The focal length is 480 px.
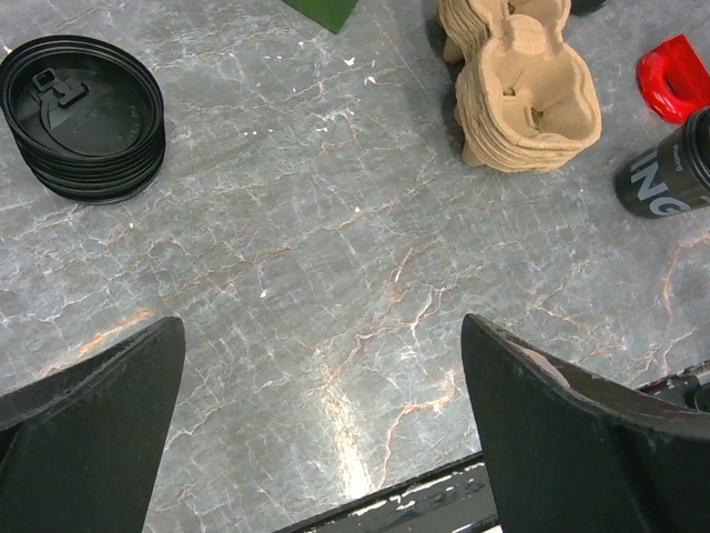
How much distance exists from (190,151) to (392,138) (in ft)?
0.57

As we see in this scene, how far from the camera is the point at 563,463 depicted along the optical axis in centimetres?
8.8

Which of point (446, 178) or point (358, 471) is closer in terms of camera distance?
point (358, 471)

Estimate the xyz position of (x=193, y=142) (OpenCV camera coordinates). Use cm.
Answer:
(-12.6, -9.6, 36.6)

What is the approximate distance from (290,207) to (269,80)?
114 mm

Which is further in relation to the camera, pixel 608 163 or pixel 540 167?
pixel 608 163

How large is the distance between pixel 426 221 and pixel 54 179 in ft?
0.93

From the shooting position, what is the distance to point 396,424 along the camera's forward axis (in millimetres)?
369

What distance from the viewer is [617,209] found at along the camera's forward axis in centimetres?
50.2

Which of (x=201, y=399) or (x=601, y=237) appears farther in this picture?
(x=601, y=237)

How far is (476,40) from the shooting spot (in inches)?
16.07

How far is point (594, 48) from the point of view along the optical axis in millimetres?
551

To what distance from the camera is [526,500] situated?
10.4 cm

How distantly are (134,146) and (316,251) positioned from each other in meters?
0.15

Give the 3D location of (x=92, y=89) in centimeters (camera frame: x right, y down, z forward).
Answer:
(-16.9, -11.4, 29.8)

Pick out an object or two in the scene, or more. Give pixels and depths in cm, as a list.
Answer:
- lidded cup (698, 167): 41.5 cm

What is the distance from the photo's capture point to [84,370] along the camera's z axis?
98 mm

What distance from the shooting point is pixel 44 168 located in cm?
27.9
